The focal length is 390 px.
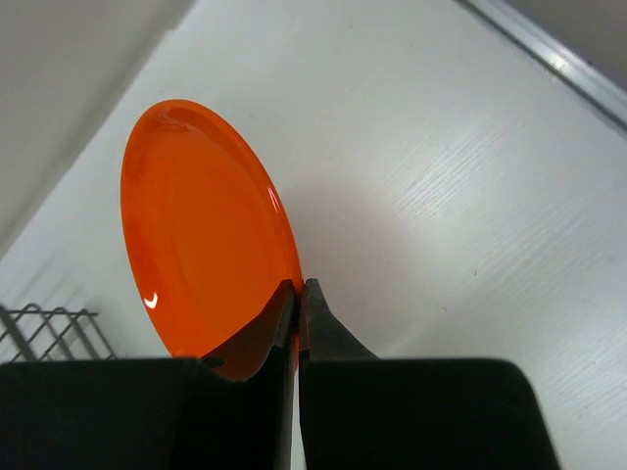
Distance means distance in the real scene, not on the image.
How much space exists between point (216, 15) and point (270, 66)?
9.0cm

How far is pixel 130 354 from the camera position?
416 millimetres

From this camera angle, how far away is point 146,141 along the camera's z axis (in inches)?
7.65

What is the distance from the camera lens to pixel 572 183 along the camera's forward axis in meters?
0.288

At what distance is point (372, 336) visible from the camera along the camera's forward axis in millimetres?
332

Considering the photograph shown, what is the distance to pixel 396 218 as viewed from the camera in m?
0.330

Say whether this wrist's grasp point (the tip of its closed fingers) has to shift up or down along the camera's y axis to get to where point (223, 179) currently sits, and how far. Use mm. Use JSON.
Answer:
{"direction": "up", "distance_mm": 45}

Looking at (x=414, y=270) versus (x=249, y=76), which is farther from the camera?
(x=249, y=76)

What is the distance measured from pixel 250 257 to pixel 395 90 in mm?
230

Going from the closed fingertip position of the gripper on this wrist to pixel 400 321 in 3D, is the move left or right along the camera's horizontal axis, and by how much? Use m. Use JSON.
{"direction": "right", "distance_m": 0.076}

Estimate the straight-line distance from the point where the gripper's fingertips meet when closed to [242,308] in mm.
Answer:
51

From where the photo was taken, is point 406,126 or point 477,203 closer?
point 477,203

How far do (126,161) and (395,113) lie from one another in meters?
0.221

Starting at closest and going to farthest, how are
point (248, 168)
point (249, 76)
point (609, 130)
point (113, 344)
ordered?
point (248, 168)
point (609, 130)
point (249, 76)
point (113, 344)

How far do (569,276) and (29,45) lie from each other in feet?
1.618

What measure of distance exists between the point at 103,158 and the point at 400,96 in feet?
1.096

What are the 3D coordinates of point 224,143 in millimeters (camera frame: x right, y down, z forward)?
(-38, -40, 163)

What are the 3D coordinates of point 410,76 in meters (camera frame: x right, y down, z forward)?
(0.082, -0.138, 0.329)

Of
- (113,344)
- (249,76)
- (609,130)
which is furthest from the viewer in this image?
(113,344)

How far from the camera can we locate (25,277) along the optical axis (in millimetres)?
473

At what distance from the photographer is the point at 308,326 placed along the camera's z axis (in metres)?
0.096

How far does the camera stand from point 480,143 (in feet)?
1.016

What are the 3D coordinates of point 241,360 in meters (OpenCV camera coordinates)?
(-0.014, 0.024, 0.075)

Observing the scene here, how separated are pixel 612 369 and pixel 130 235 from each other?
0.341 metres

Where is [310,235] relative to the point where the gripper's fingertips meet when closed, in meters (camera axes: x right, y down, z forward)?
(0.000, -0.021, 0.205)

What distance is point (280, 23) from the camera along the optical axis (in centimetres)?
37.1

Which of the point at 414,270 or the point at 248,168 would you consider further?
the point at 414,270
